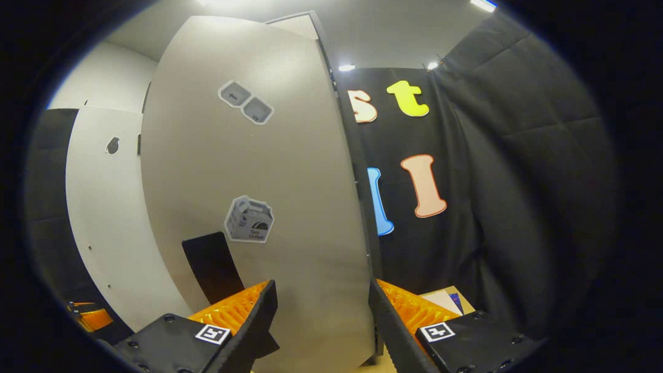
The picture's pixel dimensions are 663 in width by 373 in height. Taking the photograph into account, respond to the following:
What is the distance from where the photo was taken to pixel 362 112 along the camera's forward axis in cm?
88.0

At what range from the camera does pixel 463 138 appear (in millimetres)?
821

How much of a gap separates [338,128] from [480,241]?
0.912 m

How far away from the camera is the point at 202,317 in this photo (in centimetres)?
6.8

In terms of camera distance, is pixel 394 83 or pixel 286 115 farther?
pixel 394 83

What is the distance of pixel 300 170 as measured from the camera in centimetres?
26.0

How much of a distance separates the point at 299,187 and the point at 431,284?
0.965 m

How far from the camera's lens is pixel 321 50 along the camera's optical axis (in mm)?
269

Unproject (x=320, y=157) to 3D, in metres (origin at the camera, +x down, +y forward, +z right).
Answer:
(-0.044, 0.264, -0.014)

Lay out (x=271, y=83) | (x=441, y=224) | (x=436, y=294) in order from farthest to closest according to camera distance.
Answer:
(x=441, y=224)
(x=436, y=294)
(x=271, y=83)

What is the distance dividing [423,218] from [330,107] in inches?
29.72

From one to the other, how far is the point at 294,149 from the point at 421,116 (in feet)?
2.997

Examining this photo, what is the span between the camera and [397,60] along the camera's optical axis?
3.501 ft

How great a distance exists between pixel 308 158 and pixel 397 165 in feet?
2.205

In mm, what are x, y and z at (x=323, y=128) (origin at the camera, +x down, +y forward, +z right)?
(-92, 263, -10)

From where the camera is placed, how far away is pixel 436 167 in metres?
0.858

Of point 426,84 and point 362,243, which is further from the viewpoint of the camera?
point 426,84

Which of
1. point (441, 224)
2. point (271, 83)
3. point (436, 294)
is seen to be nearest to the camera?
point (271, 83)

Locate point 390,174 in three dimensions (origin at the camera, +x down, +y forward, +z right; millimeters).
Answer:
(-62, 836, 258)

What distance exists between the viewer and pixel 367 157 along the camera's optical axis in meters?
0.839

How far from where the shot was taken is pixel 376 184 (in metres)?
0.786

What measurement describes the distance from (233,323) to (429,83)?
1.372 metres
